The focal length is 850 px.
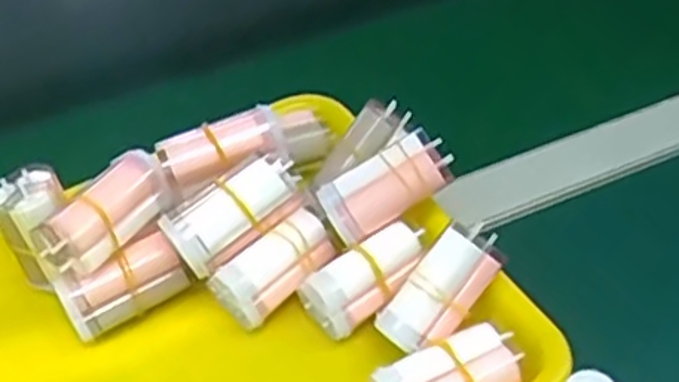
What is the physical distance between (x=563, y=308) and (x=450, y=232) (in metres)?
0.390

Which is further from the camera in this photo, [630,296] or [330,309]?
[630,296]

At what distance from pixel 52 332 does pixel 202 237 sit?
120 mm

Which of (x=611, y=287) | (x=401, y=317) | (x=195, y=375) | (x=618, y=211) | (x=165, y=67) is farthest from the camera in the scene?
(x=165, y=67)

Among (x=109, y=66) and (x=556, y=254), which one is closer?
(x=556, y=254)

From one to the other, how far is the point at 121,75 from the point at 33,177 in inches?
42.66

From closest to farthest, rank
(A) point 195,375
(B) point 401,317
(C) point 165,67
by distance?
(B) point 401,317 → (A) point 195,375 → (C) point 165,67

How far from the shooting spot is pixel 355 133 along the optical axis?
472 millimetres

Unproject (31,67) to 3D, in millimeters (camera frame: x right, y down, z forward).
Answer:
(-551, -221, 1551)

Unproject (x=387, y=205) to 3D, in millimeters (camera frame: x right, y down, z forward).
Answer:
(24, 8, 435)

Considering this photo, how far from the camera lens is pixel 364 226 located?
1.436 ft

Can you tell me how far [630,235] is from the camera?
2.141ft

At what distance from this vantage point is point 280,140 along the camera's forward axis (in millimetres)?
451

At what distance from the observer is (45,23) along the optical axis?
1.486 metres

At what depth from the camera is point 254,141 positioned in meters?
0.449

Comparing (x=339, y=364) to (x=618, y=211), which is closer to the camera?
(x=339, y=364)

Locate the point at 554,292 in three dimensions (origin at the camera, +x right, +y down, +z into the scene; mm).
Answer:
(190, 89, 748)

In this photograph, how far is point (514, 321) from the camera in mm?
406

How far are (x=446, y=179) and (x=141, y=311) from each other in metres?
0.172

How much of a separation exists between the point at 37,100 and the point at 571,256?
1.191 meters

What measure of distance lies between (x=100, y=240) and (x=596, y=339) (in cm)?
49.5

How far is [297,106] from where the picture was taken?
0.521 m

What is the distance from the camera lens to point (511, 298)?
0.415 metres
